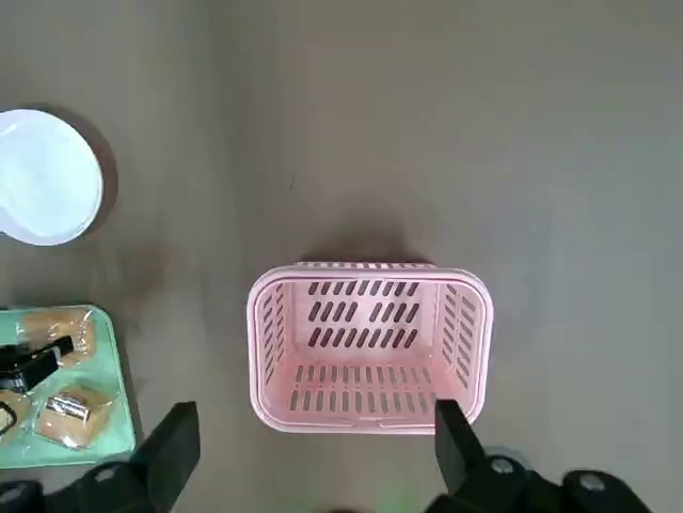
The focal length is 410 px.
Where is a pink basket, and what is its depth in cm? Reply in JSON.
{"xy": [356, 344], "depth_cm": 63.1}
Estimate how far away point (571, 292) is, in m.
0.61
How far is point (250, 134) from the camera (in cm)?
56.8
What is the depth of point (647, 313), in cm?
61.2
